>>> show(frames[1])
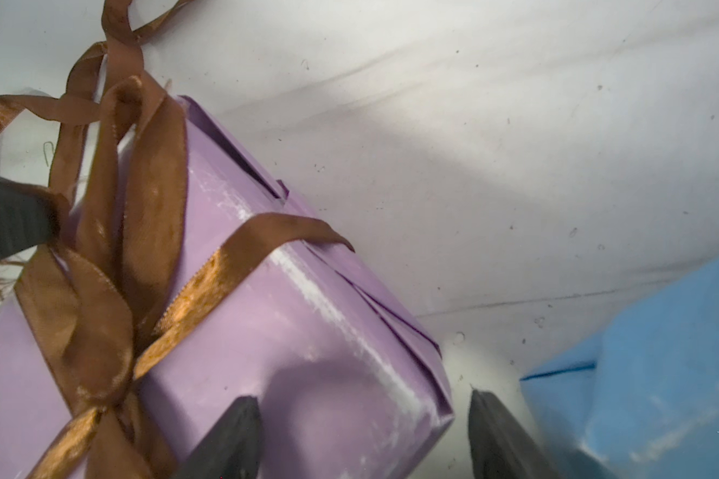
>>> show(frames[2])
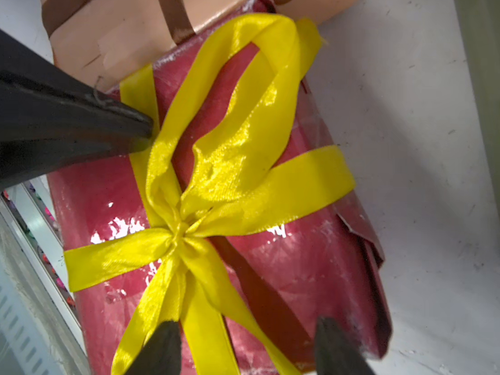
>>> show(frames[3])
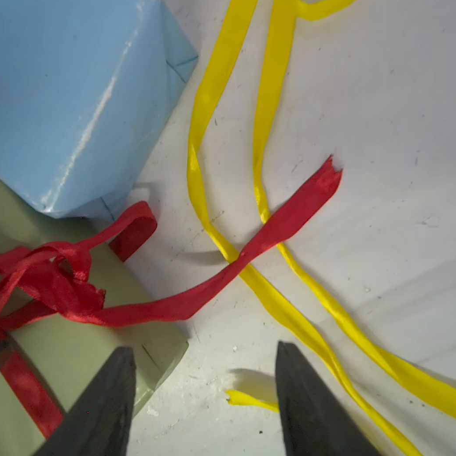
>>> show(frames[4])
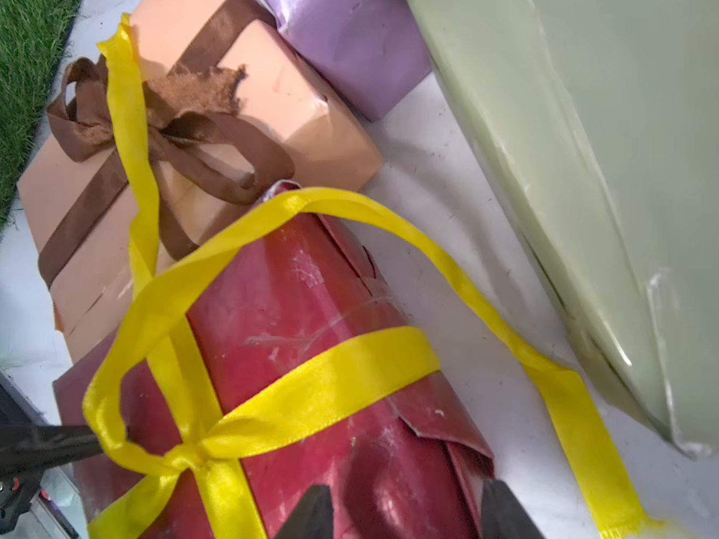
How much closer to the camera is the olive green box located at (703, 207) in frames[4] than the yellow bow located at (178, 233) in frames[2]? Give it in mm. 33 millimetres
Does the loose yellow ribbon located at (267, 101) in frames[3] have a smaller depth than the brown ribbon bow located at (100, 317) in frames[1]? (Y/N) N
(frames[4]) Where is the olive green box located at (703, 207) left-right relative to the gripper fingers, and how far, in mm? 75 millimetres right
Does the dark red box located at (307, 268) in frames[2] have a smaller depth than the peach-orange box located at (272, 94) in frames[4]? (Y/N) Y
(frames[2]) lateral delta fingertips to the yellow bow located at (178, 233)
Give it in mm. 27 millimetres left
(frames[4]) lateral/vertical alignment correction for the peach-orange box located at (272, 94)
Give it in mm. 53 millimetres left and 91 millimetres up
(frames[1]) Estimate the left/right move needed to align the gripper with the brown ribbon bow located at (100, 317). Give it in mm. 78 millimetres left
